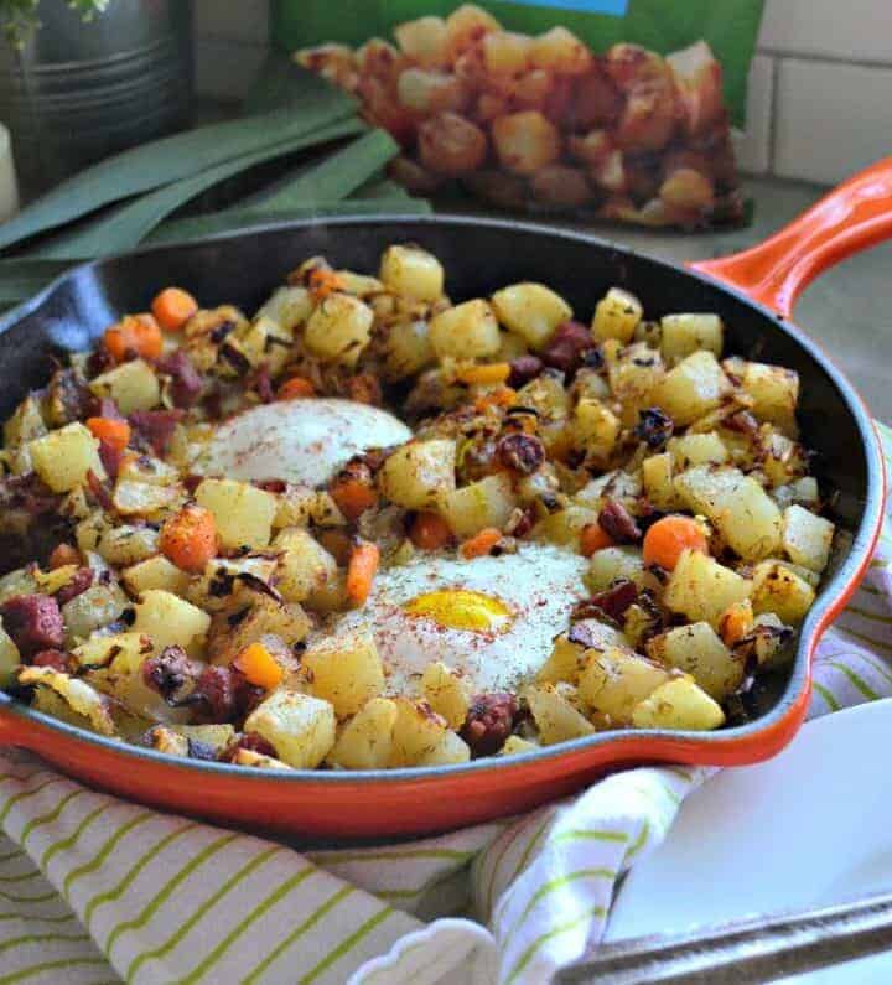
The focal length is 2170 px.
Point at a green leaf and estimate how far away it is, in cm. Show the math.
Pixel: (167, 202)
Edges: (34, 257), (353, 120)
Size in pixels = sqrt((353 - 34)^2 + (257 - 120)^2) = 347 px
Actual size: about 13.4 cm
Depth = focal length * actual size / size in pixels = 2170 * 13.4 / 347 = 83.8 cm
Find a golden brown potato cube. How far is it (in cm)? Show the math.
Pixel: (679, 708)
Edges: (636, 708), (720, 708)
Size in pixels = 720 - 636 = 84 px
Actual size: about 2.3 cm
Depth = focal length * actual size / size in pixels = 2170 * 2.3 / 84 = 59.4 cm
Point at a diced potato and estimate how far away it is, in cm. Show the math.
Pixel: (734, 508)
Edges: (688, 470), (778, 545)
Size in pixels = sqrt((778 - 688)^2 + (545 - 470)^2) = 117 px
Actual size: about 3.6 cm
Depth = focal length * actual size / size in pixels = 2170 * 3.6 / 117 = 66.8 cm
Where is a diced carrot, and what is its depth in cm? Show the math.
Pixel: (190, 538)
Edges: (183, 570), (196, 506)
Size in pixels = sqrt((196 - 183)^2 + (570 - 506)^2) = 65 px
Actual size: about 2.0 cm
Depth = focal length * actual size / size in pixels = 2170 * 2.0 / 65 = 66.8 cm
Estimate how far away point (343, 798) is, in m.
0.552
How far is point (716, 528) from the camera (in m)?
0.663
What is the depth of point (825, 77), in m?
0.944
